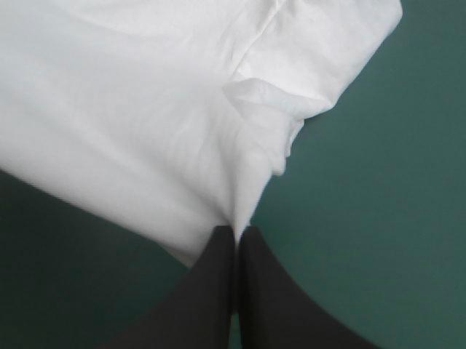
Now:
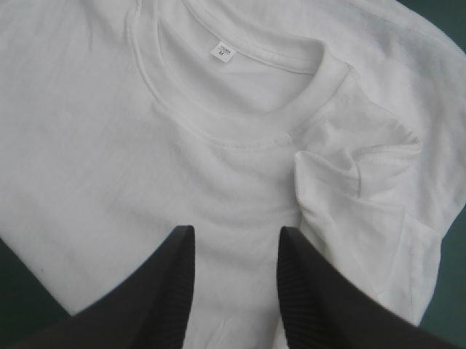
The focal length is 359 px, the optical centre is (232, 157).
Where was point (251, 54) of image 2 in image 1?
out of view
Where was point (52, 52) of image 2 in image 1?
out of view
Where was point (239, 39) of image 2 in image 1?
out of view
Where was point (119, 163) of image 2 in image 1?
out of view
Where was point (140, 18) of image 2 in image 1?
out of view
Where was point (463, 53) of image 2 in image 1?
out of view
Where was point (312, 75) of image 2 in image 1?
out of view
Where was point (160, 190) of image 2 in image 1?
out of view
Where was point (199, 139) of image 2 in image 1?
out of view
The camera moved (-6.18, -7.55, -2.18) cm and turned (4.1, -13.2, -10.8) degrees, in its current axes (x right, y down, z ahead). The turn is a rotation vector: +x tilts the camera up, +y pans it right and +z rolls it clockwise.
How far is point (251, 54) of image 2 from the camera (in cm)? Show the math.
Match in image 1: out of view, so can't triangulate
Depth ≈ 27.6 cm
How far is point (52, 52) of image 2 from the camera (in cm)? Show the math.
Match in image 1: out of view, so can't triangulate
Depth ≈ 29.9 cm
